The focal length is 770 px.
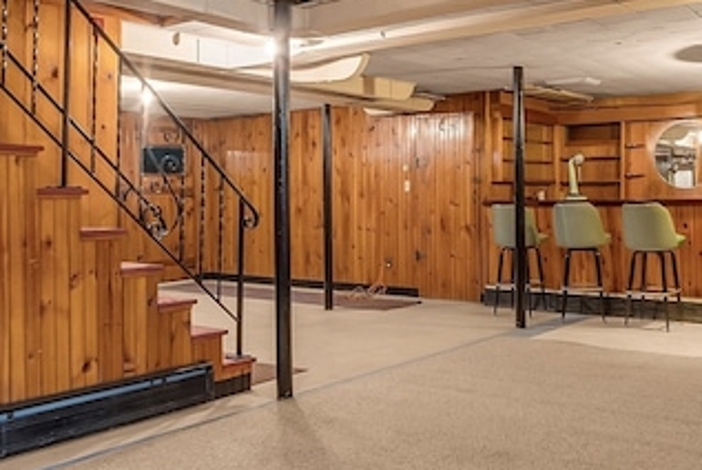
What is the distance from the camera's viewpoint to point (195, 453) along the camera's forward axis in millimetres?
3789

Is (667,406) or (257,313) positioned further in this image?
(257,313)

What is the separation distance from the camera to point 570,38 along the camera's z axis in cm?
595

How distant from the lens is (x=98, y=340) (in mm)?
4292

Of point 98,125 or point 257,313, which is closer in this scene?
point 98,125

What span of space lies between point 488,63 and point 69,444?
471 centimetres

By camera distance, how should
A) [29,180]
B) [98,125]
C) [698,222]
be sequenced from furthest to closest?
1. [698,222]
2. [98,125]
3. [29,180]

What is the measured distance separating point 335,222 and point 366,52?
4684 mm

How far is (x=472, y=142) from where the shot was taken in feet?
29.6

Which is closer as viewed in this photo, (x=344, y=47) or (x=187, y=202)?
(x=344, y=47)

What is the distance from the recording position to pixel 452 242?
9.14 m

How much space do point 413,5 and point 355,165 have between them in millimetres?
5661

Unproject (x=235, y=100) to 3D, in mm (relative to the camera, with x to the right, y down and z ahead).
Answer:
(-1341, -1626, 9601)

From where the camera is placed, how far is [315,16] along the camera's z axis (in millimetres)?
4966

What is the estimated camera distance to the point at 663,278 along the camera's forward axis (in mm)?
6650

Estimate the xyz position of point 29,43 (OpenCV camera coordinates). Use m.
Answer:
(-1.80, -1.11, 4.75)

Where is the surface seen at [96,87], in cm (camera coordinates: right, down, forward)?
(-154, -92, 508)

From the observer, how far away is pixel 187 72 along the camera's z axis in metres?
6.63

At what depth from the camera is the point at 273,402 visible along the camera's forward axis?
4.64 m

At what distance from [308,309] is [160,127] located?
4.62 m

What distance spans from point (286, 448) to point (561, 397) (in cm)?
160

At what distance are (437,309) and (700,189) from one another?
3.78m

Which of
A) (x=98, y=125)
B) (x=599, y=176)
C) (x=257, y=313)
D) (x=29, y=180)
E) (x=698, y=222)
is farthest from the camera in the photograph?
(x=599, y=176)
